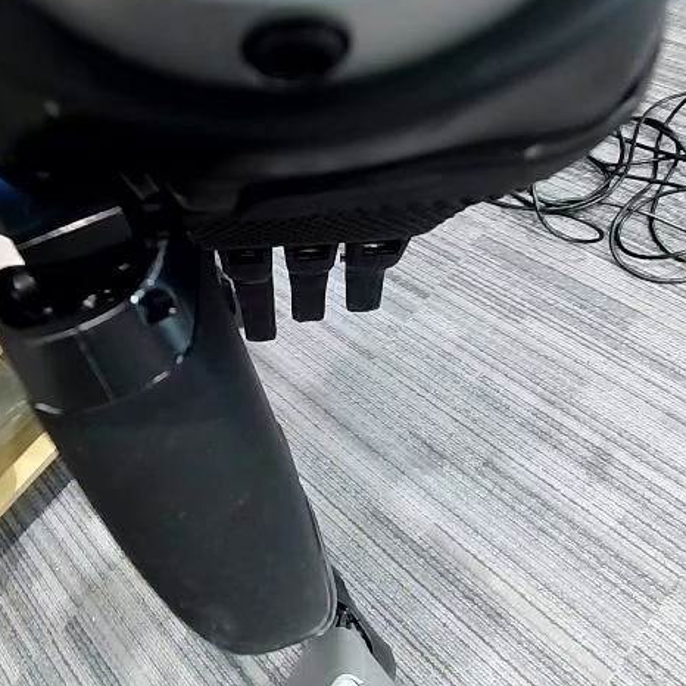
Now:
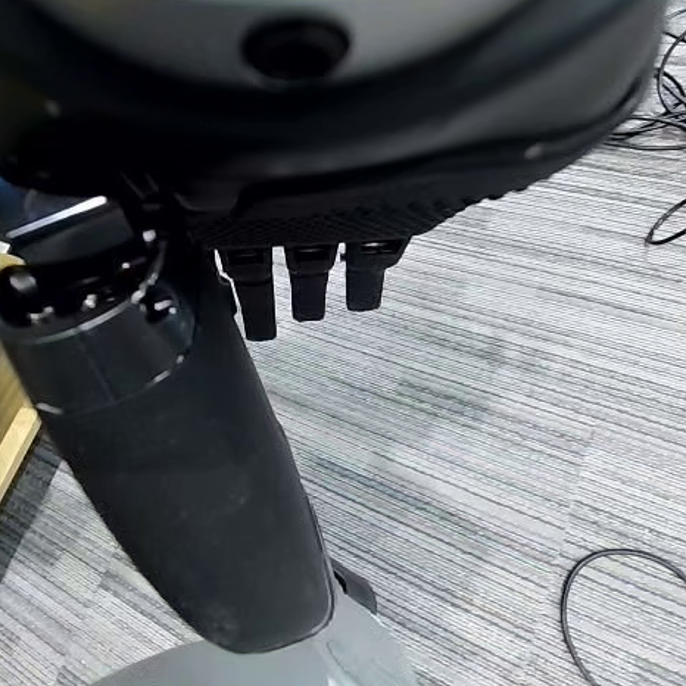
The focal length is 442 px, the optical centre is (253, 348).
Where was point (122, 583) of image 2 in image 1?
hidden
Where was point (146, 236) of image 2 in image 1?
moved
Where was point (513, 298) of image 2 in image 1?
[640, 416]
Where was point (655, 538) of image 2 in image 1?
out of view
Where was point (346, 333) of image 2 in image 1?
[444, 393]
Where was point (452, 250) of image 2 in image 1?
[587, 343]
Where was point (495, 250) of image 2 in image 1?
[635, 358]
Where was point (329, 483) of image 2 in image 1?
[382, 540]
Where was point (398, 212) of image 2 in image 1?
on the gripper
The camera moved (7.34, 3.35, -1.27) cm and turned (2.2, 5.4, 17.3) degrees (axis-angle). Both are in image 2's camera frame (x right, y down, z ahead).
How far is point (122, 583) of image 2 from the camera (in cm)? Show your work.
In image 1: hidden, so can't triangulate
Depth ≈ 57.6 cm
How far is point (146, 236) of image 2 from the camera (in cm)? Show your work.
In image 1: it moved, so can't triangulate
Depth ≈ 5.7 cm
